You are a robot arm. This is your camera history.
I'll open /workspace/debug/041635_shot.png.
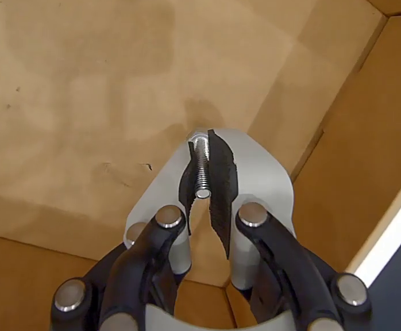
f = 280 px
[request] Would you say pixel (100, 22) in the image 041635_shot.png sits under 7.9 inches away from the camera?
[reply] Yes
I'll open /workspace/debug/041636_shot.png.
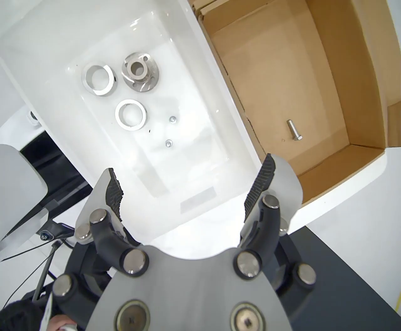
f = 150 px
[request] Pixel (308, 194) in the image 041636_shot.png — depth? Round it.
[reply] 10 inches
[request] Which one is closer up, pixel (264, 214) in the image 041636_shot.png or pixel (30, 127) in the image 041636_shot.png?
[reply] Pixel (264, 214) in the image 041636_shot.png
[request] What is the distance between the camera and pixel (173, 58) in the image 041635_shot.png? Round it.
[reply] 5 inches
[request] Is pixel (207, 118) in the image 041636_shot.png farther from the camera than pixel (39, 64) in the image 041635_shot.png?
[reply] Yes
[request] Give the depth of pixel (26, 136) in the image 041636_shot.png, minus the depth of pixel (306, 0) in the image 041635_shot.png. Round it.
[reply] 16 inches
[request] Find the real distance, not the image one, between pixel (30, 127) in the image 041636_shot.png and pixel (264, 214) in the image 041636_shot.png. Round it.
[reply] 32 inches
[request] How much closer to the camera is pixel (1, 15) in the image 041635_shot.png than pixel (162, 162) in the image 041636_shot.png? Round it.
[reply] 6 inches
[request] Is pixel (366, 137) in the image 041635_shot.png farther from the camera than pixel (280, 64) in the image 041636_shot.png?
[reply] No
